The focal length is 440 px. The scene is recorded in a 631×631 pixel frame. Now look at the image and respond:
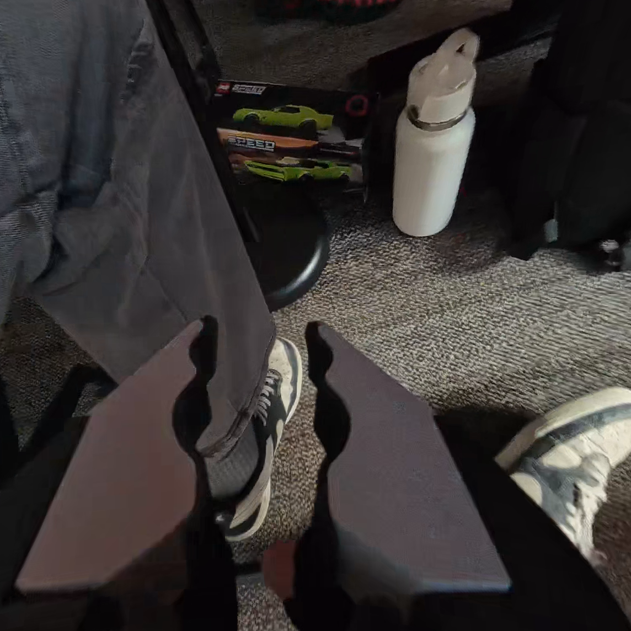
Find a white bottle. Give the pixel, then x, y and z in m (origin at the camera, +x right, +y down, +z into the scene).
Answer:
[434,142], at (0.135, -0.199, 0.585)

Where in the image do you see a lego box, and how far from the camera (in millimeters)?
(291, 135), 690 millimeters

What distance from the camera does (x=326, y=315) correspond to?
710 millimetres

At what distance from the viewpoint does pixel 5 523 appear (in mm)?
62

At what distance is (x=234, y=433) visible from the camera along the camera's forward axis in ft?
1.364

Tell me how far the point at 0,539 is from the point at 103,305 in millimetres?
289

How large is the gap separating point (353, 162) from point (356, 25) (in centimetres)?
44.2

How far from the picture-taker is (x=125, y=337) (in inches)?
13.26

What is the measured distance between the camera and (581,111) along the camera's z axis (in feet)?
1.826

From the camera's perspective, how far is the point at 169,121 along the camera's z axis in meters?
0.323

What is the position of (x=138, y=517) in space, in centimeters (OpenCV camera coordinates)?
(-2.9, 3.3, 6.6)

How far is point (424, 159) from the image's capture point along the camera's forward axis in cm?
61.0

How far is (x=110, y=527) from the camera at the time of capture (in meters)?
0.064

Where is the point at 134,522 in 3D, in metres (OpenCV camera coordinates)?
(-0.029, 0.034, 0.065)

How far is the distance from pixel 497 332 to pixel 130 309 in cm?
52.1
